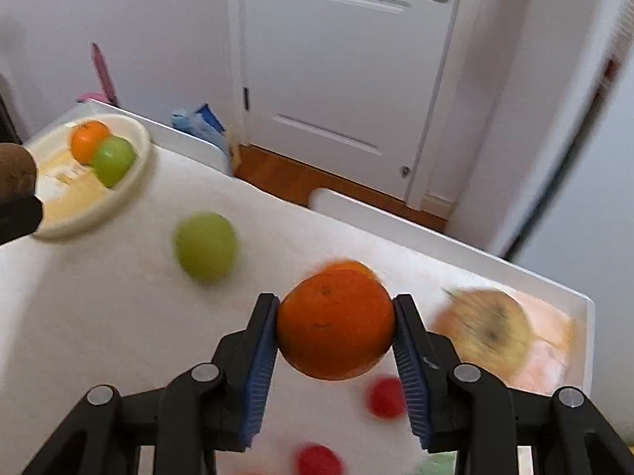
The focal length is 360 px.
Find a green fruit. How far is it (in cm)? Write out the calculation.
Pixel: (203, 239)
Edges: (205, 212), (205, 283)
Size in pixels = 283 - 212 = 71 px
True size ≈ 5.5 cm
Depth = focal length * true size / size in pixels = 360 * 5.5 / 71 = 27.9 cm
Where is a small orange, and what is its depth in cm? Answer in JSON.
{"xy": [90, 134], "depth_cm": 33.8}
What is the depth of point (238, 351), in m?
0.083
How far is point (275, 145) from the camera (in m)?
1.552
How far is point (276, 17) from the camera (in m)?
1.123
